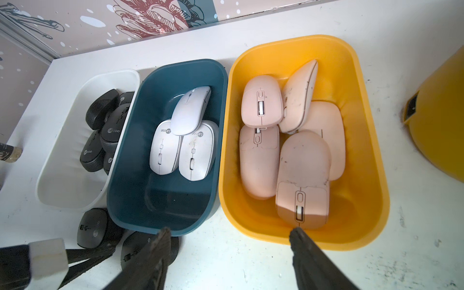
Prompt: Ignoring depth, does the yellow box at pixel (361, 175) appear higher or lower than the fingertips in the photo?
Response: higher

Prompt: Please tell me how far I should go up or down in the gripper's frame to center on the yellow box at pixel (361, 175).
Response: 2.3 cm down

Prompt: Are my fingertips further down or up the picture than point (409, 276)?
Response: up

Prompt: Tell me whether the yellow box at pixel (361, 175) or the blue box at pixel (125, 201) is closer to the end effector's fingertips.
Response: yellow box

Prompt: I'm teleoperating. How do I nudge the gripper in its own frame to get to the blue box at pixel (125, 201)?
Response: 15.9 cm left; 9.3 cm down; 11.7 cm forward

